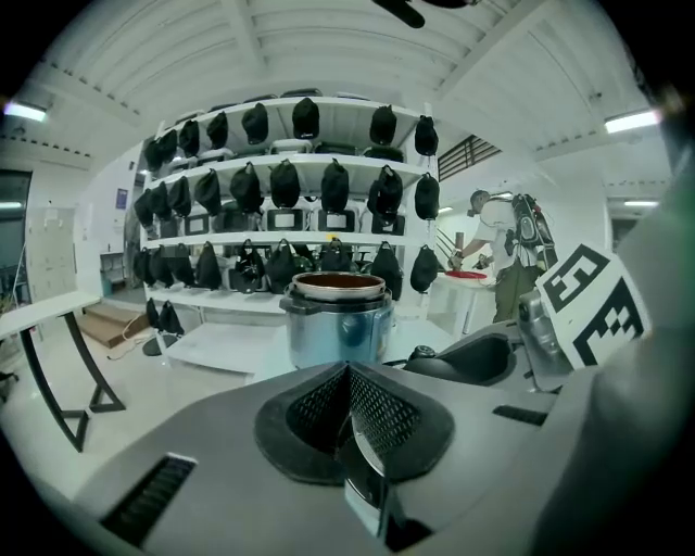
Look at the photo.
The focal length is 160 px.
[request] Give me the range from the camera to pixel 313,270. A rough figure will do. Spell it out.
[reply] One hundred six centimetres
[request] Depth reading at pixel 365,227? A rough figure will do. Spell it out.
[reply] One hundred five centimetres
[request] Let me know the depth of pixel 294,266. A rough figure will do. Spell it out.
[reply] Seventy-nine centimetres
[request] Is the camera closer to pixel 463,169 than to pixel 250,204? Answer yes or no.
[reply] No
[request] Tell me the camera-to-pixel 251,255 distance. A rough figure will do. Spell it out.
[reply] Eighty centimetres
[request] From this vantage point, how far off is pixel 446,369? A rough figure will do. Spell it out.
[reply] Fourteen centimetres
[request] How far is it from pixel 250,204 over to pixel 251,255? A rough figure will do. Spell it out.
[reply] Twenty-six centimetres
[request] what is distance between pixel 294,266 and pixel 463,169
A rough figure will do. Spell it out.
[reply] Four hundred sixty centimetres
